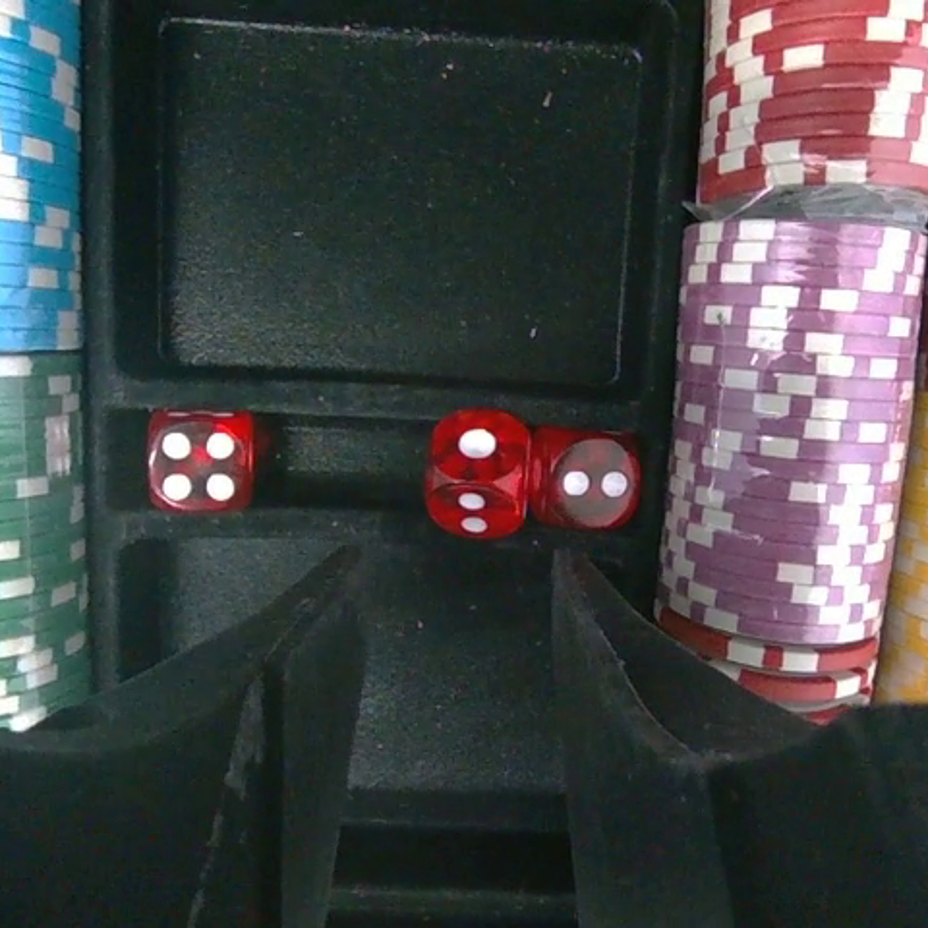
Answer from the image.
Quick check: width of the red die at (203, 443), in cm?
about 1.9 cm
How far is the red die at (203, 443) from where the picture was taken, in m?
about 0.150 m
